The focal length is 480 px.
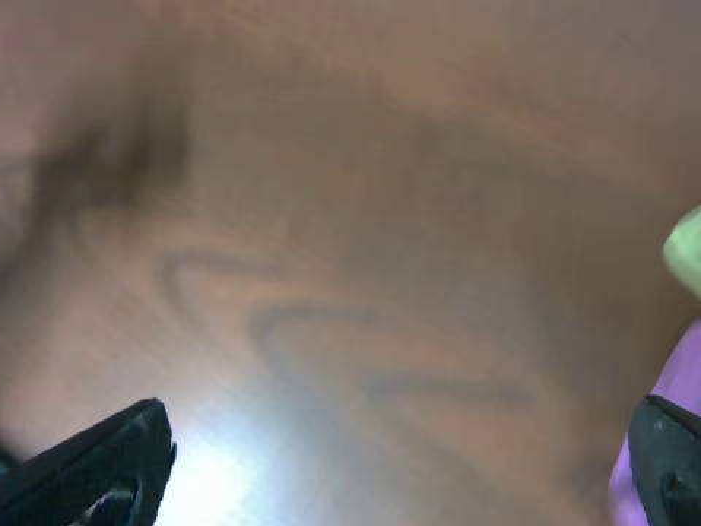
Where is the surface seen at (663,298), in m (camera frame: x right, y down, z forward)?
(0.217, 0.025, 0.308)

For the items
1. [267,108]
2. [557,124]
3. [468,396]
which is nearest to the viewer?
[468,396]

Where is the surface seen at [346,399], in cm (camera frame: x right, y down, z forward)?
(-0.2, 9.3, 32.5)

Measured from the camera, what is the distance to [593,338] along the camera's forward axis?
30.8cm

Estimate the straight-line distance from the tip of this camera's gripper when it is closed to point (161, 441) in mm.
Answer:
46

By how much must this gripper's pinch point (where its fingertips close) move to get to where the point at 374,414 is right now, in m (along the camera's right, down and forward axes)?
(0.008, 0.067, 0.223)

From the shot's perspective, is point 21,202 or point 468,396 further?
point 21,202

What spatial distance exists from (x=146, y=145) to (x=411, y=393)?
31.9 cm

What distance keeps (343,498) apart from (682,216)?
0.310 meters

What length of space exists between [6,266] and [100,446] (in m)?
0.420

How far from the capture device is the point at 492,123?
38.4 centimetres

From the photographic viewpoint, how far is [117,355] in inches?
14.51

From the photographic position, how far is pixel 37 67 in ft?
1.649

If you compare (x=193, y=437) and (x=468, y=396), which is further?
(x=193, y=437)

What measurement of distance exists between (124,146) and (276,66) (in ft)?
0.510

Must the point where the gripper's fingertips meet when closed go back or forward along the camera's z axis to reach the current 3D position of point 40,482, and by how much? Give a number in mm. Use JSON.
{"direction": "back", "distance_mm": 28}

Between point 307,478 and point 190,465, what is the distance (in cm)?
8.1

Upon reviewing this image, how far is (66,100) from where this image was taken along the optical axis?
1.571 feet

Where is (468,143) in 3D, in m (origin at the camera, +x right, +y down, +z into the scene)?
(0.097, -0.097, 0.380)

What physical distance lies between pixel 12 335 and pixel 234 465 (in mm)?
213

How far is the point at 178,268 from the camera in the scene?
387mm

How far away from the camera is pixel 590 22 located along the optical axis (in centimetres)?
40.4

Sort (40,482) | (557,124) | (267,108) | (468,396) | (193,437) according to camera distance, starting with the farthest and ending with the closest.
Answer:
(267,108)
(557,124)
(193,437)
(468,396)
(40,482)

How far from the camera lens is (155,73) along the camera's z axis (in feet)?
1.548

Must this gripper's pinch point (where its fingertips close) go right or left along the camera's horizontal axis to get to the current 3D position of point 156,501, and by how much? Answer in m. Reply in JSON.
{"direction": "left", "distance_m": 0.046}

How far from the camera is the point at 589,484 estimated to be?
0.278 metres

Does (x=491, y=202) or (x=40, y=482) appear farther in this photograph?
(x=491, y=202)
